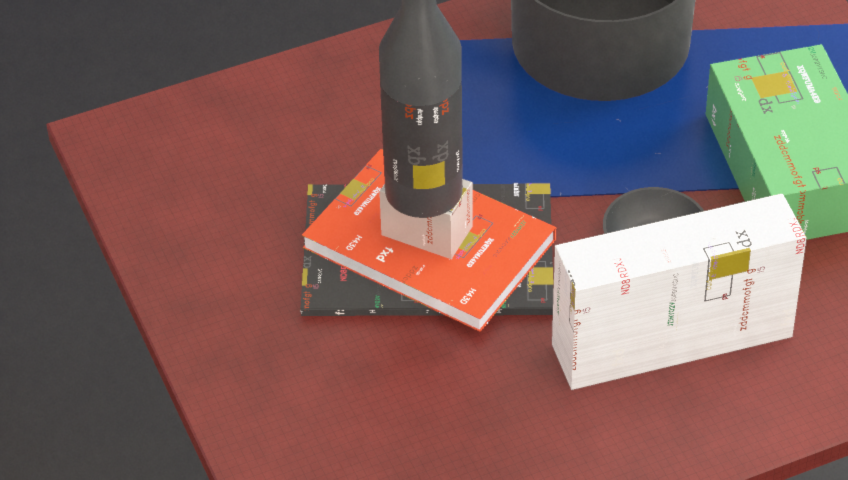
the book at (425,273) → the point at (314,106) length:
30 centimeters.
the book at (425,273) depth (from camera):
237 centimeters.
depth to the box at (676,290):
225 centimeters.
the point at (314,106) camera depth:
258 centimeters.
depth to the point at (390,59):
220 centimeters.
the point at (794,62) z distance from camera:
250 centimeters.
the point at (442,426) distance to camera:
228 centimeters.
